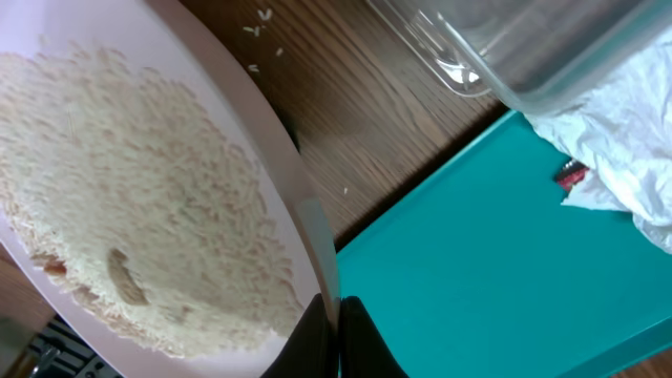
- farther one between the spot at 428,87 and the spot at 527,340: spot at 527,340
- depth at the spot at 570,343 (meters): 0.35
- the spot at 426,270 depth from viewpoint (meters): 0.31
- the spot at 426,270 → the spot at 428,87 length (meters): 0.16
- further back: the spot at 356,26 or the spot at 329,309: spot at 356,26
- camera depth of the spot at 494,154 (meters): 0.26
